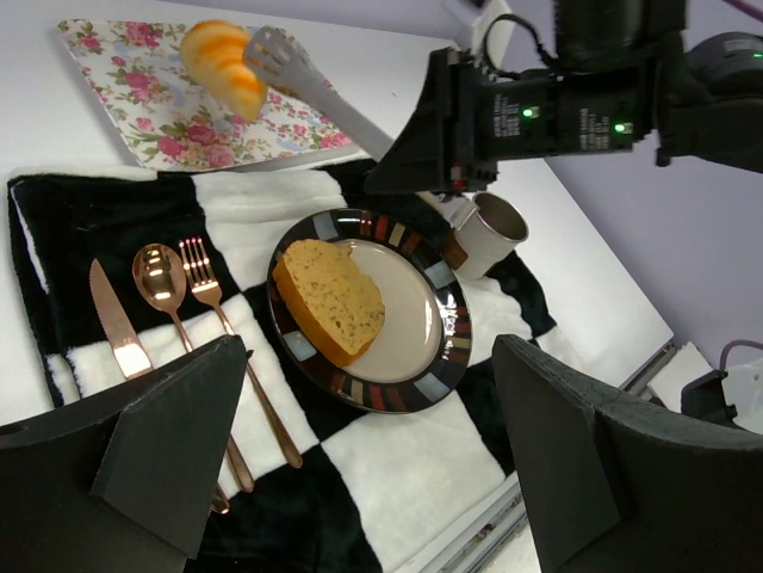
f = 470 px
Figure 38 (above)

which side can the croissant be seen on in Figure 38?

Left.

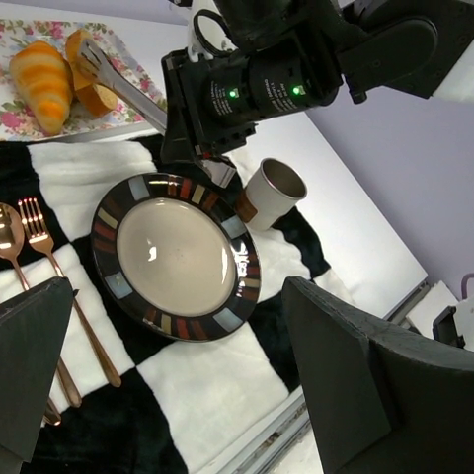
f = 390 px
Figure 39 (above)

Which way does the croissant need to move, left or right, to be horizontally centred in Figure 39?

Right.

